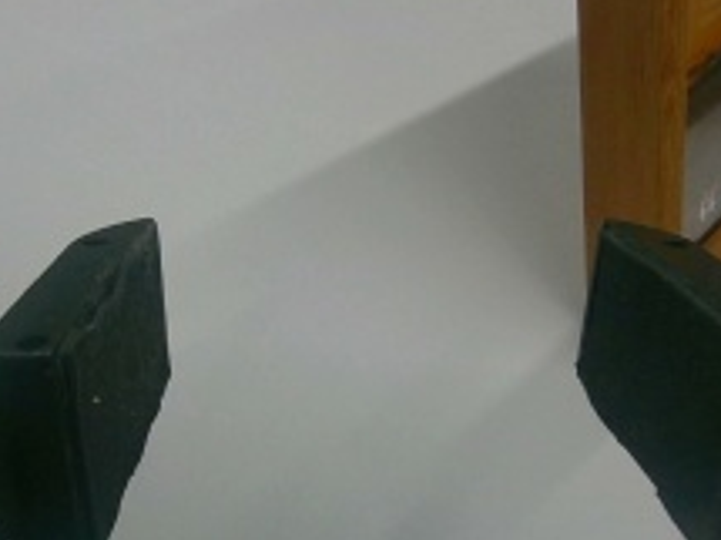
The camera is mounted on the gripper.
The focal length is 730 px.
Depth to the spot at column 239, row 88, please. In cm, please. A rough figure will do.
27 centimetres.
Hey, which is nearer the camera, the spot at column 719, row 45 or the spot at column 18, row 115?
The spot at column 719, row 45.
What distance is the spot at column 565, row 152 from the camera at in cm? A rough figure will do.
26 centimetres.
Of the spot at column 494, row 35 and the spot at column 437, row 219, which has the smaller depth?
The spot at column 437, row 219.
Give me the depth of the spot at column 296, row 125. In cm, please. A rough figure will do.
25 centimetres.
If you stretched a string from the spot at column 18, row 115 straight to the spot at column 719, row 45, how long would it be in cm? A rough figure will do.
21 centimetres.
